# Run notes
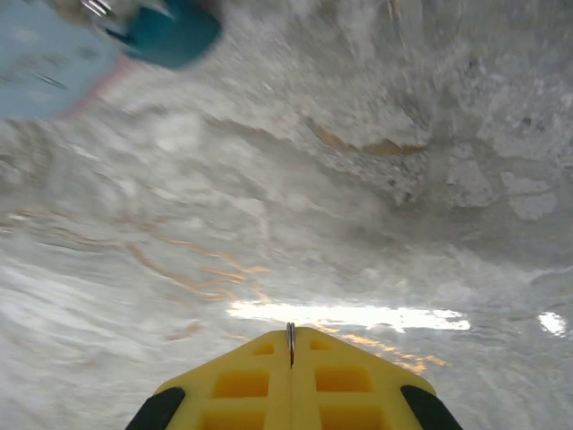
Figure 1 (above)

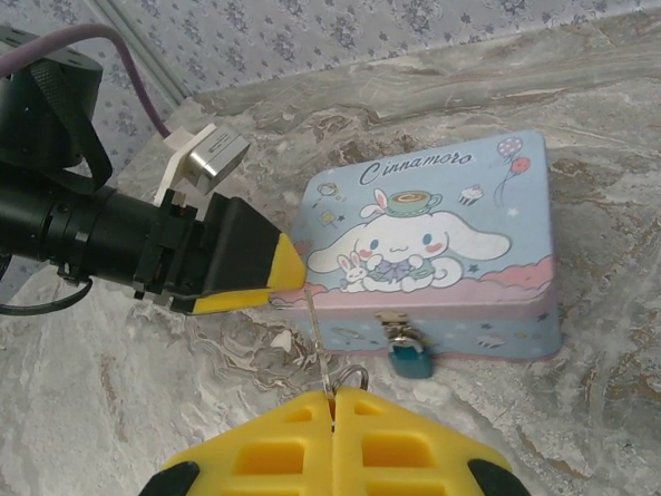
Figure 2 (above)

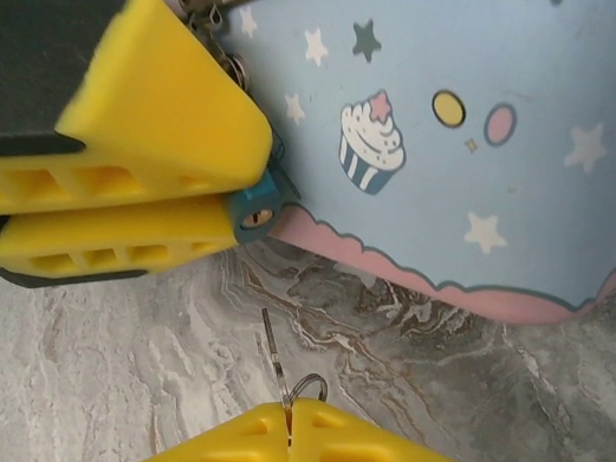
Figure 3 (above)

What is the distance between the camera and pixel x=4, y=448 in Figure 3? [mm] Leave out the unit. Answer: 203
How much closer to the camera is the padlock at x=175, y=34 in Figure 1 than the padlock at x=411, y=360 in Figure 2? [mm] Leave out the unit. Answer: 160
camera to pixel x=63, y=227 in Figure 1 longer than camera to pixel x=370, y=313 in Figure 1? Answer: Yes
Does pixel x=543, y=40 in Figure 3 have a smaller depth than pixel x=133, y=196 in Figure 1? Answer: Yes
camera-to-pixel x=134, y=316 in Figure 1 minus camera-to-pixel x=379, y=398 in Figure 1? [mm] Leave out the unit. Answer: 114
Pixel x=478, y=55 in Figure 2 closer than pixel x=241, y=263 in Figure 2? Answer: No
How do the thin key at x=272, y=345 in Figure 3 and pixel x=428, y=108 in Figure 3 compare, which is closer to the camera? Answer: pixel x=428, y=108 in Figure 3
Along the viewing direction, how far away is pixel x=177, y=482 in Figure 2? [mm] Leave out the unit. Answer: 60
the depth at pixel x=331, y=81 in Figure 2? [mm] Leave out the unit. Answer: 609
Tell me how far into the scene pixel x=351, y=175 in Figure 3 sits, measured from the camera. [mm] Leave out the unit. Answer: 100
